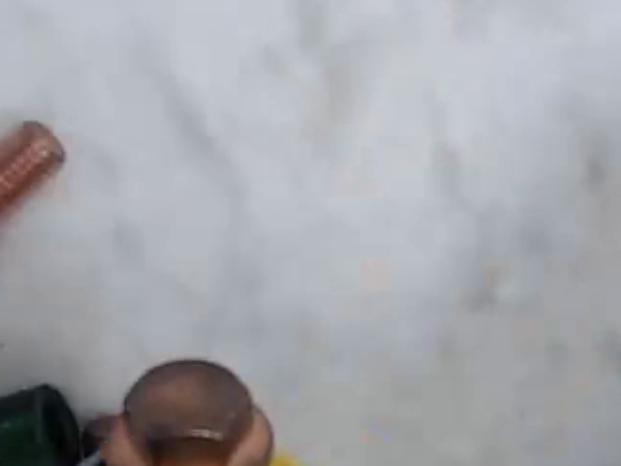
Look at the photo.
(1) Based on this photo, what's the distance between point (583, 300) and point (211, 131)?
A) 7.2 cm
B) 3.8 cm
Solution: A
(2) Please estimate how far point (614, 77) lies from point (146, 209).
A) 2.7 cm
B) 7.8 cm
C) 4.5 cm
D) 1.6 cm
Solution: B
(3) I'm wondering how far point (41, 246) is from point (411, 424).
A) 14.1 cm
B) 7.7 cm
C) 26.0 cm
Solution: B
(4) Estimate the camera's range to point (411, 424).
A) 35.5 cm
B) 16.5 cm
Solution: B
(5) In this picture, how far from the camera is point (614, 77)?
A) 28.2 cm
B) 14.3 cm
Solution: B
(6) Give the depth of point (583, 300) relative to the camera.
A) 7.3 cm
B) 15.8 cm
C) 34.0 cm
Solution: B
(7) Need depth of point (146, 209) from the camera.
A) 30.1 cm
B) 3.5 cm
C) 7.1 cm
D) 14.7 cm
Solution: D
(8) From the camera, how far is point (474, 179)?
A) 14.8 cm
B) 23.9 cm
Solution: A
